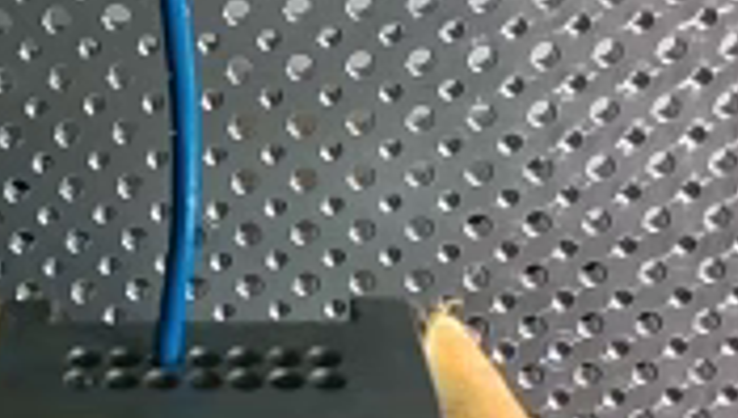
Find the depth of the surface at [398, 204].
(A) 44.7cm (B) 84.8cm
A

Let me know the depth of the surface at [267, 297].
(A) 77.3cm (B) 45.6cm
B

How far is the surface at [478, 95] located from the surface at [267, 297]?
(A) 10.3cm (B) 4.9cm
A

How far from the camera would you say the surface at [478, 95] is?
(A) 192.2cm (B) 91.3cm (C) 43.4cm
C

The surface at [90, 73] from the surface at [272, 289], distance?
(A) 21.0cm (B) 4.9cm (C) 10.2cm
C

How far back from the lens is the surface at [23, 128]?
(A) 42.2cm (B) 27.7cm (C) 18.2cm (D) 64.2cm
A

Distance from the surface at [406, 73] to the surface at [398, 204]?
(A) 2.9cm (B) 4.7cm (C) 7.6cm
B

